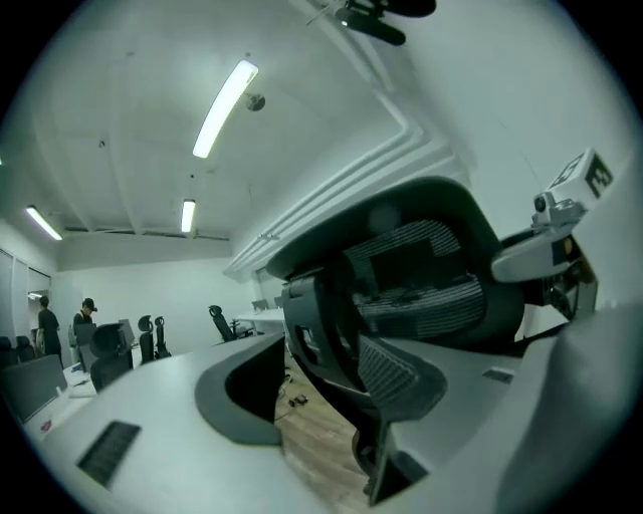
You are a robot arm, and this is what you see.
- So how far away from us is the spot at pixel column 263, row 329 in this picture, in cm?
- Maybe 367.3 centimetres.
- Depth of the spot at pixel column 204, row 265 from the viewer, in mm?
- That's 3526 millimetres.
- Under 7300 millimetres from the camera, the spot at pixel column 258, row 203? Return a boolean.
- true
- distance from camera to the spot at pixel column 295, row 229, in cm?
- 235.3 centimetres from the camera.
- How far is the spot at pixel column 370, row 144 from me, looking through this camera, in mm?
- Close to 1598 millimetres.
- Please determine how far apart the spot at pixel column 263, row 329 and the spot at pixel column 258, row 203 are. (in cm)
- Close to 320.3 centimetres.
